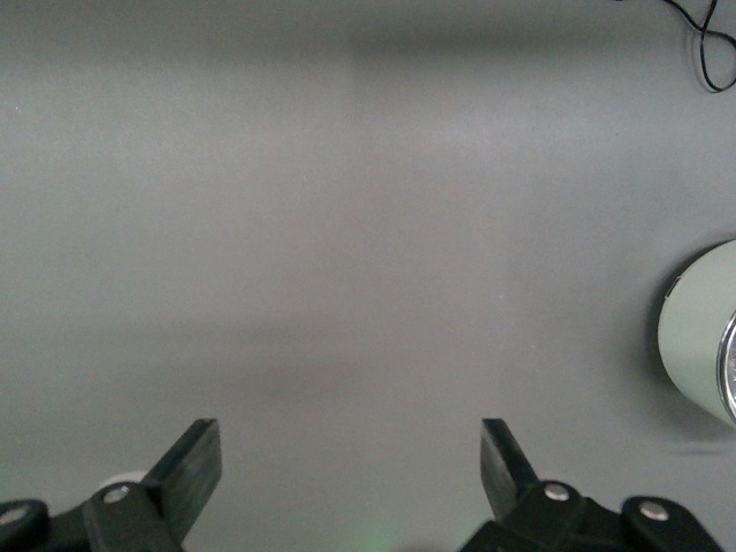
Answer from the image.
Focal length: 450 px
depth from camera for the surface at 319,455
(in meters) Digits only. 0.667
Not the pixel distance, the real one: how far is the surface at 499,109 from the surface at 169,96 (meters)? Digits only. 0.428
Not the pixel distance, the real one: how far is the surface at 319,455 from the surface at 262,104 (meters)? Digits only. 0.506
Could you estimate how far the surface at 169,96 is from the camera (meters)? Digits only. 0.578
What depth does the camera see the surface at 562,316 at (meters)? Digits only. 0.609
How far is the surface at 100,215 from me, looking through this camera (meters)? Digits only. 0.613
